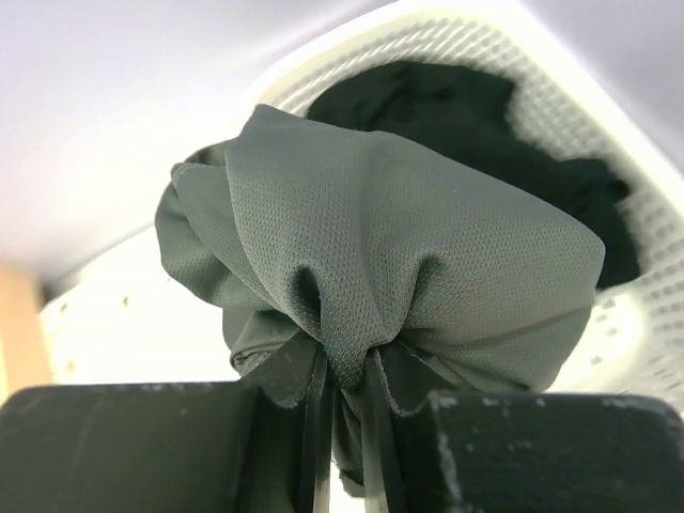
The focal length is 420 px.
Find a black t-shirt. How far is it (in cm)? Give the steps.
Pixel: (460, 118)
Edge pixels: (362, 72), (626, 225)
Apparent size = √((626 - 362)² + (225 - 72)²) = 305 px
Actual size ≈ 24.0 cm
Distance = focal length · actual size / apparent size = 420 · 24.0 / 305 = 33.0 cm
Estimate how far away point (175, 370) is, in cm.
35.9
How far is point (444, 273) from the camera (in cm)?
10.3
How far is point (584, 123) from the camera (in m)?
0.295
